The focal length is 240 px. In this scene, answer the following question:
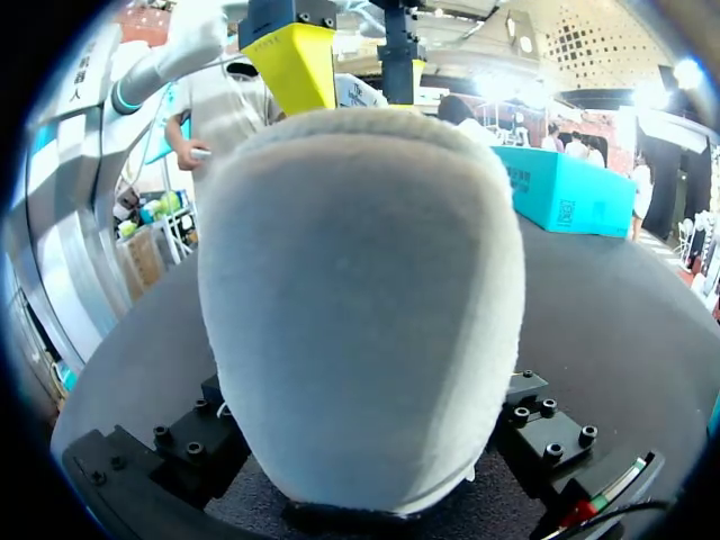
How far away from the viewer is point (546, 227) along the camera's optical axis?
12.94 inches

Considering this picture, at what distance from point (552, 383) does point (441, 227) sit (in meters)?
0.145

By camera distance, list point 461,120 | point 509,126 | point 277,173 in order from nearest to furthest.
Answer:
point 277,173, point 461,120, point 509,126

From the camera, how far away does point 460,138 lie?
0.037m

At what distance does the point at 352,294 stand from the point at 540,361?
0.155m

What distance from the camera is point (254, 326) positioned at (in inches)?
1.47

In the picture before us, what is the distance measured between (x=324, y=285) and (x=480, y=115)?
20.103 ft

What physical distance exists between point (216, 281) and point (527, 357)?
0.170m

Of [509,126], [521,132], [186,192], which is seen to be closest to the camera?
[186,192]

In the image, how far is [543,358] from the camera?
126 mm

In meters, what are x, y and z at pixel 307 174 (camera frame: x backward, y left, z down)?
(-0.034, 0.011, -0.016)

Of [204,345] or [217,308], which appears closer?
[217,308]

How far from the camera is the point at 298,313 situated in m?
0.036

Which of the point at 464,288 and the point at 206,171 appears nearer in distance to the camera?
the point at 464,288

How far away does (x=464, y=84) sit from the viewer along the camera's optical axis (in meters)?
3.669

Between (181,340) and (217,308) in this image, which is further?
(181,340)

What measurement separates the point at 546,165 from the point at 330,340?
0.444 metres

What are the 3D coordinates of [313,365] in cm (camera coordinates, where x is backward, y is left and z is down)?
(-3.7, 1.1, 1.5)

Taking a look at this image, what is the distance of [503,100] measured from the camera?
3.561 metres

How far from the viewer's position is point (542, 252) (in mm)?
261

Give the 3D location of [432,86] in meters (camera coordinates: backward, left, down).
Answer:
(-3.797, -1.227, -4.141)

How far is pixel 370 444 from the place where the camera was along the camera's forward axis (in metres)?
0.037

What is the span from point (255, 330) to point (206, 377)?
14.6 cm
